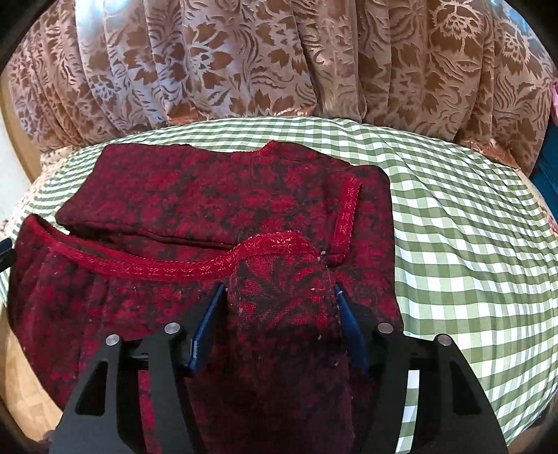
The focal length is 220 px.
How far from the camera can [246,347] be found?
8.8 centimetres

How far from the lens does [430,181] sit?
0.26 meters

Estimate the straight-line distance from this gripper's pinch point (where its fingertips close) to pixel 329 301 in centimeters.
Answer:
3.9

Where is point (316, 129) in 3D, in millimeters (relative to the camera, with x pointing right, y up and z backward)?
(65, 182, -342)

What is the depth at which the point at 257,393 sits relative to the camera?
0.08 metres

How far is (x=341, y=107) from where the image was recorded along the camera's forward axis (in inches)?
13.64

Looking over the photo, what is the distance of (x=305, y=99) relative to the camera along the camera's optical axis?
15.40 inches

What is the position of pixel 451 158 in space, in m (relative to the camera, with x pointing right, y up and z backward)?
(0.329, 0.143, -0.295)

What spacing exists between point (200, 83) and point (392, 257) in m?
0.50

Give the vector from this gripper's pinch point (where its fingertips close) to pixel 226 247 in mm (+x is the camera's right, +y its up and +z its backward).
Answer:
(-39, 26, -22)

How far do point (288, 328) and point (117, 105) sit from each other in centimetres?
64.8

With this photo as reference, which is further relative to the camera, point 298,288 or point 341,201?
point 341,201

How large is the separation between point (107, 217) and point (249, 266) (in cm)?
16.7

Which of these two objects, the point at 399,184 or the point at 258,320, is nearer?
the point at 258,320

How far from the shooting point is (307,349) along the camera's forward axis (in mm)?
86

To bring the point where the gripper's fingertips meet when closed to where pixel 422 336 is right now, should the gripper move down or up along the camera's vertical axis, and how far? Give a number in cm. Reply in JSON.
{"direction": "down", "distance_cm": 4.4}

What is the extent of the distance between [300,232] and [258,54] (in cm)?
41.3

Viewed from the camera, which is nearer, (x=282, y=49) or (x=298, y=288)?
(x=298, y=288)

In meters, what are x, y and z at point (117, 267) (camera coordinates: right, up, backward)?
(-0.123, -0.026, -0.128)

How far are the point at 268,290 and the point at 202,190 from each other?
0.400 ft

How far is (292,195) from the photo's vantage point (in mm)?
166

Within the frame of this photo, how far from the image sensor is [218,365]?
88mm

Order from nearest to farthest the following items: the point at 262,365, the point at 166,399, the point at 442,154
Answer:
the point at 166,399 < the point at 262,365 < the point at 442,154

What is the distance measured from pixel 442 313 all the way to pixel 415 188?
6.49 inches

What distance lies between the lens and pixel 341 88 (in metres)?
0.31

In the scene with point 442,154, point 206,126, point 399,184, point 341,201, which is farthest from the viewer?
point 206,126

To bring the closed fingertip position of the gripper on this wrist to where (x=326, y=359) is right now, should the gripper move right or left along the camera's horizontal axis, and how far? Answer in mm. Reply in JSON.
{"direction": "right", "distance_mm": 20}
